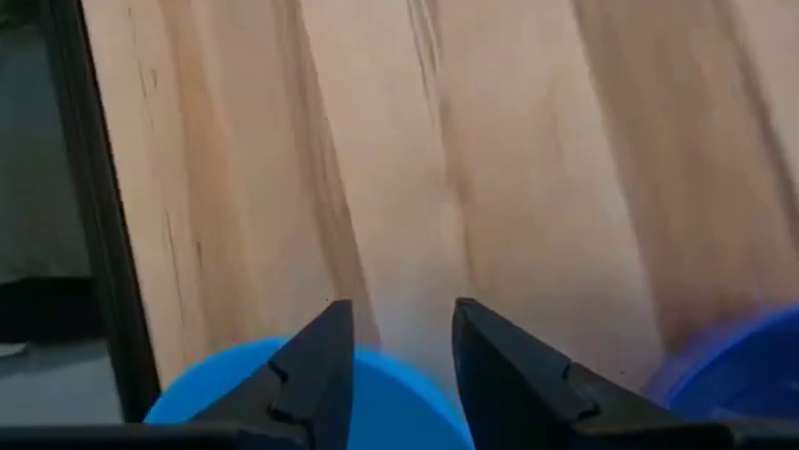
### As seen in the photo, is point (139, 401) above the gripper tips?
no

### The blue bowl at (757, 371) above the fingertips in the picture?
no

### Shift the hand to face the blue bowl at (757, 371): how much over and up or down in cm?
right 10.3, down 3.1

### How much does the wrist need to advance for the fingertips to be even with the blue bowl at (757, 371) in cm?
2.2

